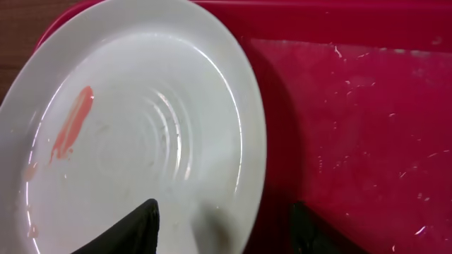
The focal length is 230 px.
What movement along the gripper's own three axes takes its tips to the red tray near (350, 56)? Should be 6.0 cm to the right, 5.6 cm up and 4.0 cm forward.
How far do the arm's fingertips sit from the white plate near (168, 144)? About 5.1 cm.
